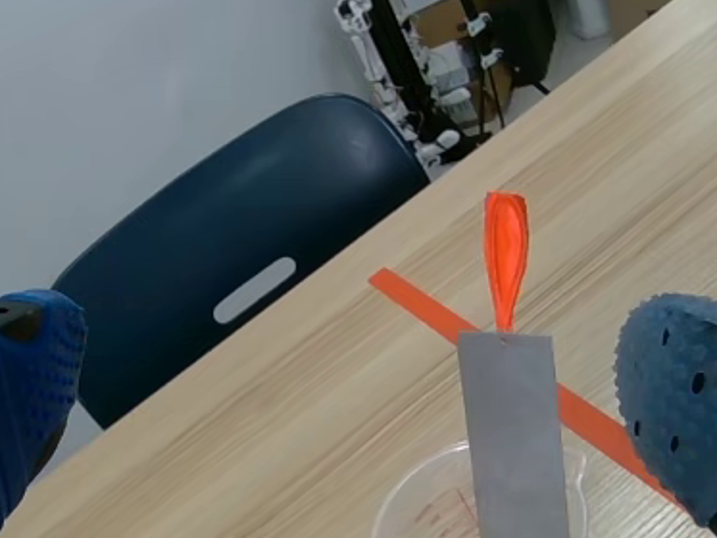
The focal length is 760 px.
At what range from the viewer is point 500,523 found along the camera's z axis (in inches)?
13.54

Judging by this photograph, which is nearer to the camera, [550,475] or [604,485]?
[550,475]

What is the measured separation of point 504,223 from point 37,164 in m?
1.10

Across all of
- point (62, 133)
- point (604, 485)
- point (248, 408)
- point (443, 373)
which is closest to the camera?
point (604, 485)

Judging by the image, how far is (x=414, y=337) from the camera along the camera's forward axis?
0.56 meters

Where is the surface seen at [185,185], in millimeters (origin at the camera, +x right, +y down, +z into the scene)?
(-182, -88, 791)

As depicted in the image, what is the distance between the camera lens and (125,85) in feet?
4.46

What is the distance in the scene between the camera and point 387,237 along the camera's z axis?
67.3 cm

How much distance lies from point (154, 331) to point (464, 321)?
36.1cm

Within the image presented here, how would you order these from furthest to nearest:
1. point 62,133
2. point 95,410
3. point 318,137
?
point 62,133 > point 318,137 > point 95,410

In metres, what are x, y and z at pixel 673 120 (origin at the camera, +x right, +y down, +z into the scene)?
(0.243, -0.115, 0.626)

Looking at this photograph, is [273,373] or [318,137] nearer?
[273,373]

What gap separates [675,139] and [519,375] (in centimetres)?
36.1

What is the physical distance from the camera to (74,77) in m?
1.28

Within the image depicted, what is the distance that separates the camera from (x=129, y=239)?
76.7 centimetres

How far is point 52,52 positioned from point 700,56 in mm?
994

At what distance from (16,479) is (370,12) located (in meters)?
1.87

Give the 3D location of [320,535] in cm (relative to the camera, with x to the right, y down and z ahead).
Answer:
(-2.3, 16.2, 44.9)

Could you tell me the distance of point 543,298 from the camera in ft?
1.74

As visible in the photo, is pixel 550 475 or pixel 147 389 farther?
pixel 147 389

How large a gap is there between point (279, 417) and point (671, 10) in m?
0.54

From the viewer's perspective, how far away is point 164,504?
0.53 metres

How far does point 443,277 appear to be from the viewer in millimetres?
595
